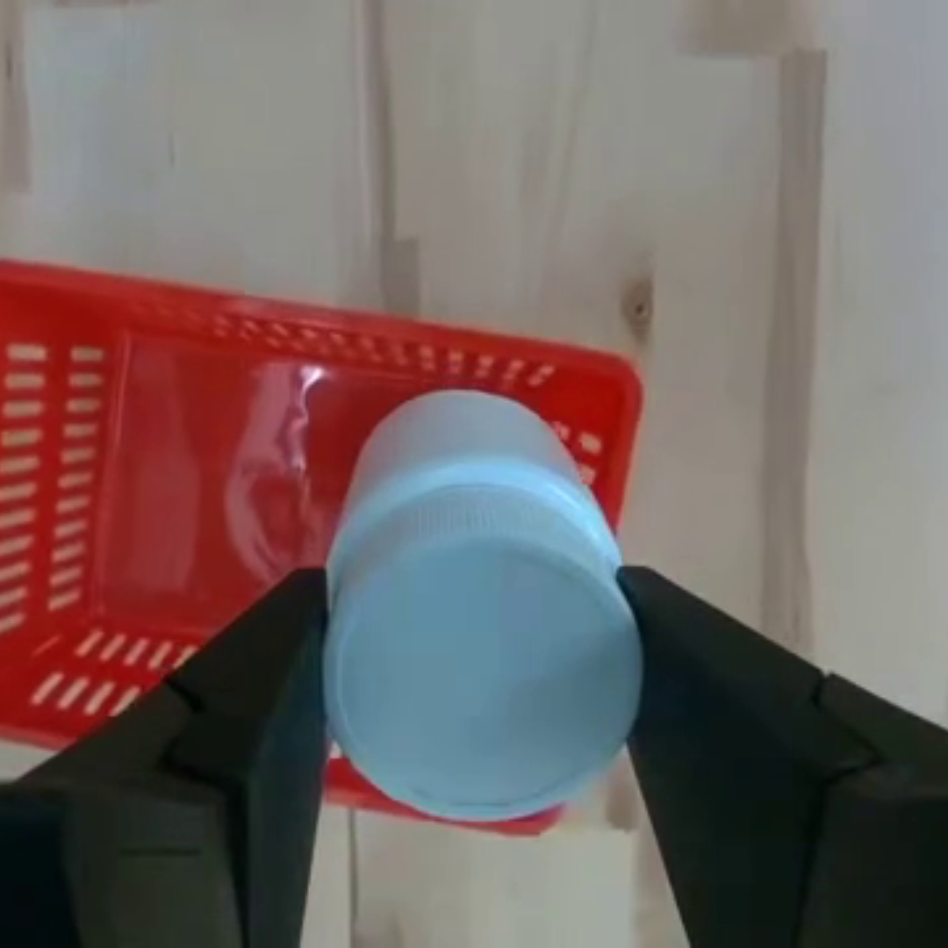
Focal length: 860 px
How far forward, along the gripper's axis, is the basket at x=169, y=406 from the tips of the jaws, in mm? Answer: approximately 142 mm
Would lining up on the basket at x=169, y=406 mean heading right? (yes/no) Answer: no
